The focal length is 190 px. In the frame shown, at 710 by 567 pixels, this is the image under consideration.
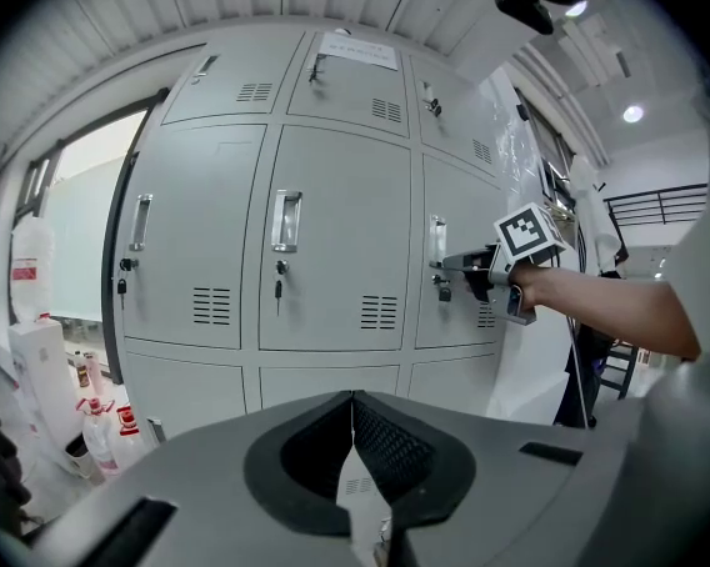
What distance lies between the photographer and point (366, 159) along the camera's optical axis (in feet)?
1.095

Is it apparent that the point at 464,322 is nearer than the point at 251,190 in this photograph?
No

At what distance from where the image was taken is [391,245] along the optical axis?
34.3cm

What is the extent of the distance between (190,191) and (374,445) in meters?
0.427

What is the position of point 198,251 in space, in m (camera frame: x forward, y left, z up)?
(0.259, 0.260, 0.058)

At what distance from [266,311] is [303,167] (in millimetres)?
258

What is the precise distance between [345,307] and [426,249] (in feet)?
0.651

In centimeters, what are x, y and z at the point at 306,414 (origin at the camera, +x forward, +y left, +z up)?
(7.4, 2.2, -6.0)

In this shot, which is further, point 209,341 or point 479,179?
point 479,179

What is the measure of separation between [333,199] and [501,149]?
0.593 metres

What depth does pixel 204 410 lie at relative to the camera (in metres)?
0.249

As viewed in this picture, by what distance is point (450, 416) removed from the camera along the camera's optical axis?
0.226 ft

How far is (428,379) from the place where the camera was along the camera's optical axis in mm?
362

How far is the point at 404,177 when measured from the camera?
0.353 meters

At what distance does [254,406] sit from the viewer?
0.274 m

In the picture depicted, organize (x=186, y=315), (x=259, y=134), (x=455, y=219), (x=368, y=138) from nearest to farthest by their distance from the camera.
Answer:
(x=186, y=315)
(x=259, y=134)
(x=368, y=138)
(x=455, y=219)

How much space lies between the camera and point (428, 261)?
0.363 metres

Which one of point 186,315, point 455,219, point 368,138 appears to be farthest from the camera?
point 455,219

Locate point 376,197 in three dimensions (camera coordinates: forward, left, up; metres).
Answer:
(0.337, -0.041, 0.160)

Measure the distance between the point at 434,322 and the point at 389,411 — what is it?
0.323 meters

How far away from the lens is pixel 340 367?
0.317 meters

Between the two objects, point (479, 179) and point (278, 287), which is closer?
point (278, 287)

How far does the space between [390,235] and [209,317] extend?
0.349 metres
